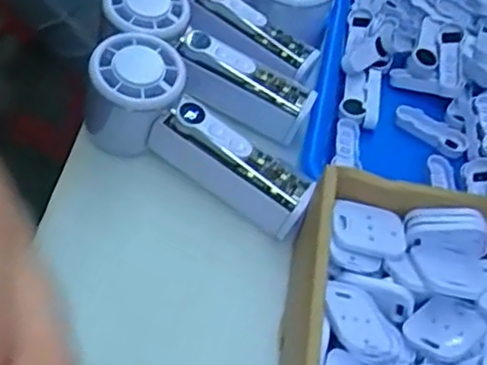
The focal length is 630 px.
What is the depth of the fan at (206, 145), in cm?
37.9
